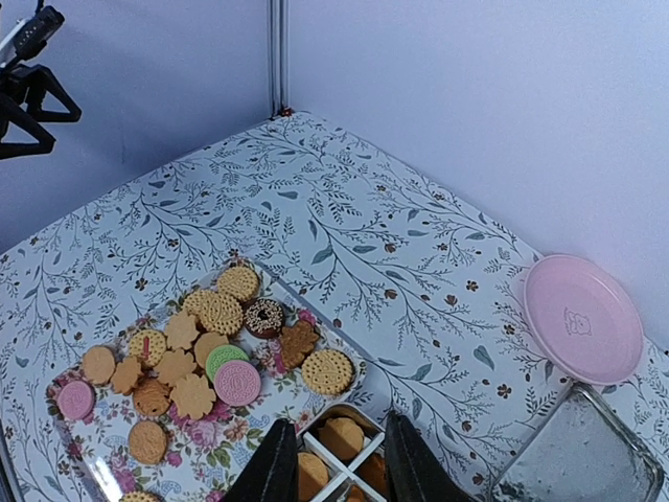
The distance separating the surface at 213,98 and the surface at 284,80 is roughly 16.5 centimeters.
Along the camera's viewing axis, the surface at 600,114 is 32.6 centimeters out.
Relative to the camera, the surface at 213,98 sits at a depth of 63.9 centimeters.
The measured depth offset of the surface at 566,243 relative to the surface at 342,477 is 21.7 centimeters.
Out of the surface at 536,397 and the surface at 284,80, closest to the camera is the surface at 536,397.
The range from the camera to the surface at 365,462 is 24.3 centimeters.
